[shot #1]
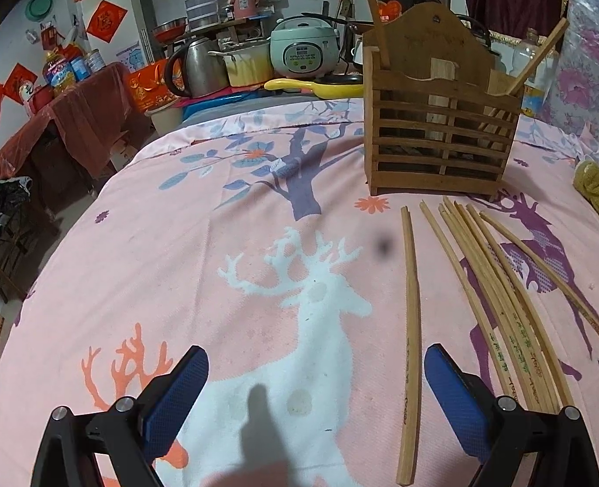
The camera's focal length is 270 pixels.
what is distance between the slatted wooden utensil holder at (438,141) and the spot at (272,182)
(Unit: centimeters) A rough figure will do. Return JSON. {"estimate_cm": 16}
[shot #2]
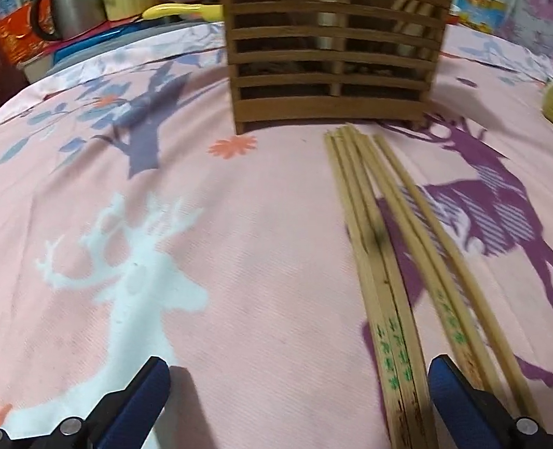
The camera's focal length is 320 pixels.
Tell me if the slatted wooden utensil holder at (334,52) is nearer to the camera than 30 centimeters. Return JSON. {"estimate": true}
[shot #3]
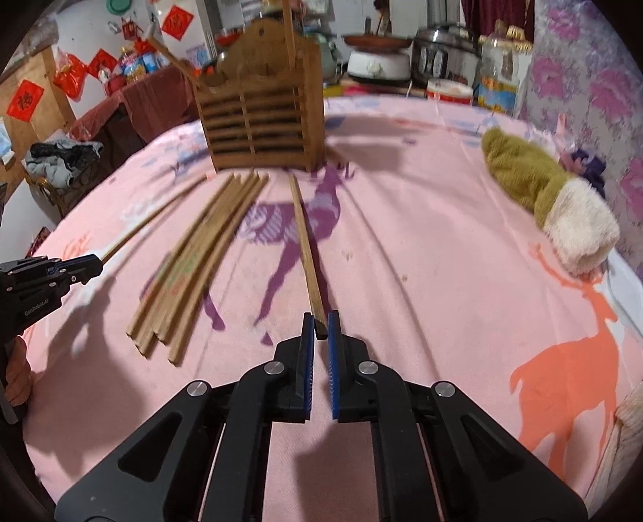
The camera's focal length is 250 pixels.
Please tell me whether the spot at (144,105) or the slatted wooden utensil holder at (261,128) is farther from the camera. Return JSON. {"estimate": "spot at (144,105)"}
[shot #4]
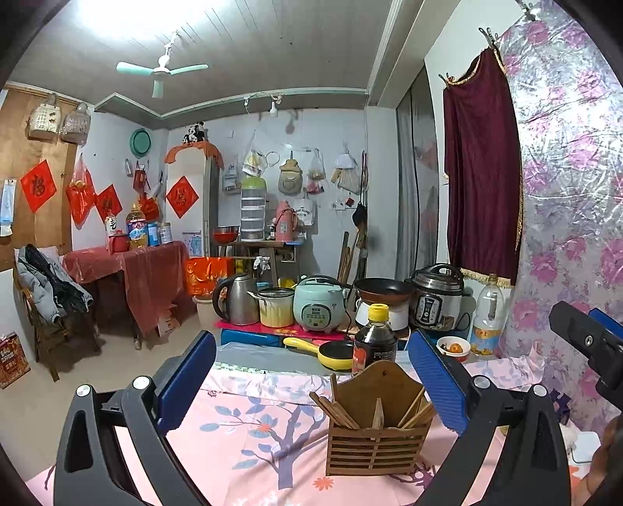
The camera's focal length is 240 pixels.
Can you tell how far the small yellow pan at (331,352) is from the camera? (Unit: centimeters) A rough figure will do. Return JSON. {"estimate_cm": 71}
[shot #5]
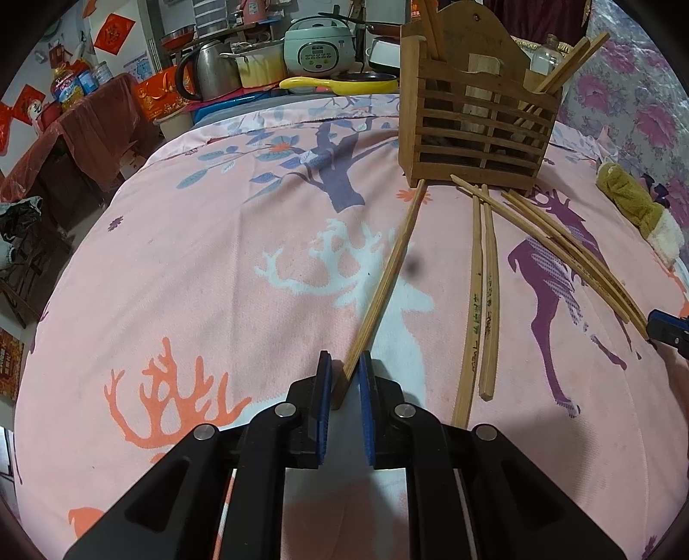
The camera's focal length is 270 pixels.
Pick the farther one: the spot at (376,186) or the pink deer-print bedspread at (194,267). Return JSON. {"estimate": "spot at (376,186)"}
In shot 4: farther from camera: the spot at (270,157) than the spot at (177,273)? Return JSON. {"estimate": true}
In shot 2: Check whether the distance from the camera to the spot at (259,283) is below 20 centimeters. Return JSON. {"estimate": true}
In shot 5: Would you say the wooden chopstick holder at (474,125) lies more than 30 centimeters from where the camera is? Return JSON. {"estimate": false}
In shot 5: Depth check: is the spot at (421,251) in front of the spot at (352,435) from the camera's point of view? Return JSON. {"estimate": false}
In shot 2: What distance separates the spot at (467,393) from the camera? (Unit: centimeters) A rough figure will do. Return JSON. {"estimate_cm": 7}
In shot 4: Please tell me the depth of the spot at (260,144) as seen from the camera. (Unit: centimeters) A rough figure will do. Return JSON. {"estimate_cm": 234}
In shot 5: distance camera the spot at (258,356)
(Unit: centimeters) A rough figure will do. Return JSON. {"estimate_cm": 13}
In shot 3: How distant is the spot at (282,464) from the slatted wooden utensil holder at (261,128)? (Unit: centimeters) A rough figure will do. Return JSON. {"estimate_cm": 29}
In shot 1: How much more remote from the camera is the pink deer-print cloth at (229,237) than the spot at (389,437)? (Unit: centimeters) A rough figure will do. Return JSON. {"estimate_cm": 12}
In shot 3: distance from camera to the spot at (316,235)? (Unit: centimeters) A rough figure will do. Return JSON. {"estimate_cm": 19}
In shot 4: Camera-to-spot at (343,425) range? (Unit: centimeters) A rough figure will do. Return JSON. {"estimate_cm": 27}
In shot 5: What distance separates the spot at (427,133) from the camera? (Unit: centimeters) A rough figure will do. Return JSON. {"estimate_cm": 18}
